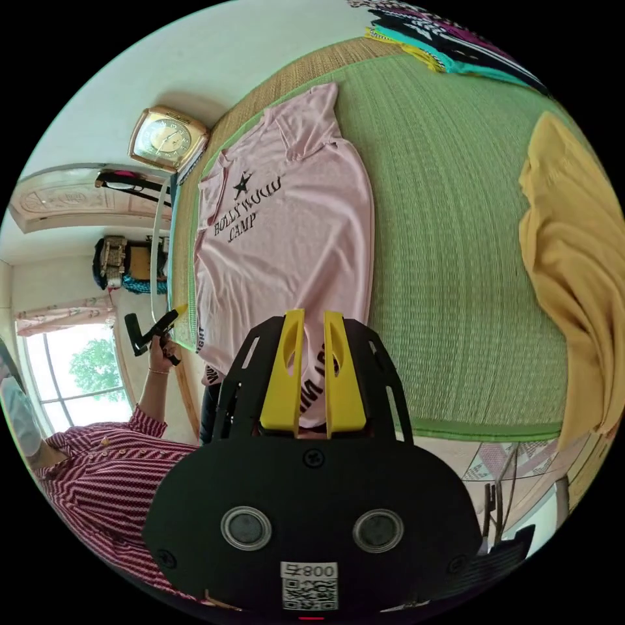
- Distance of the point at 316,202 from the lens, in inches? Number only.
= 9.4
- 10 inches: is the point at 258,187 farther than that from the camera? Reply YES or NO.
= YES
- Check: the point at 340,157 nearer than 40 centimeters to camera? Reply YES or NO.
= YES
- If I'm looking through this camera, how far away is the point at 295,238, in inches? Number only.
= 10.6
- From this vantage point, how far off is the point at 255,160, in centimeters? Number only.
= 30.4
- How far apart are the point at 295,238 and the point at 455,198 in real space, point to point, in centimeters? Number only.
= 22.7
